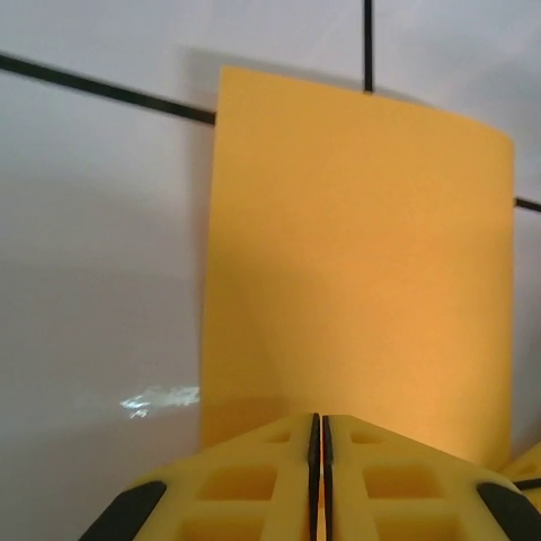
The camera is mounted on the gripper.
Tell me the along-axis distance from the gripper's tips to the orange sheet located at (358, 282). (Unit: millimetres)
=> 38
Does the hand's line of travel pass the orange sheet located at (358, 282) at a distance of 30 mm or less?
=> yes
